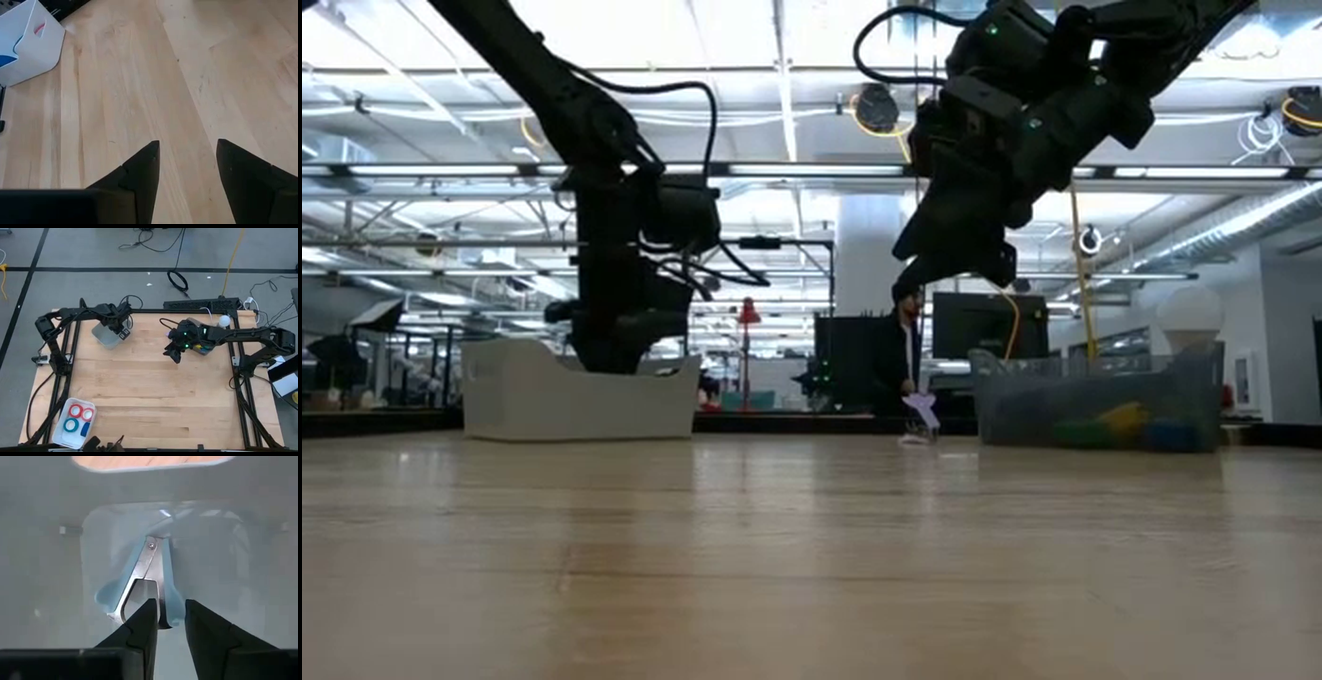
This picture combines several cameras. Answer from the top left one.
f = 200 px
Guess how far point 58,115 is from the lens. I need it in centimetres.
38.6
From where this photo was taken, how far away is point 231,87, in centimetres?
24.1
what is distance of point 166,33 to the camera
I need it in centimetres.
33.3
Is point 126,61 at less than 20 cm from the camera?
No
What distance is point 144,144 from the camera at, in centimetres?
27.2
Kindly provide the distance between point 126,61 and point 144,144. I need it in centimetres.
15.7
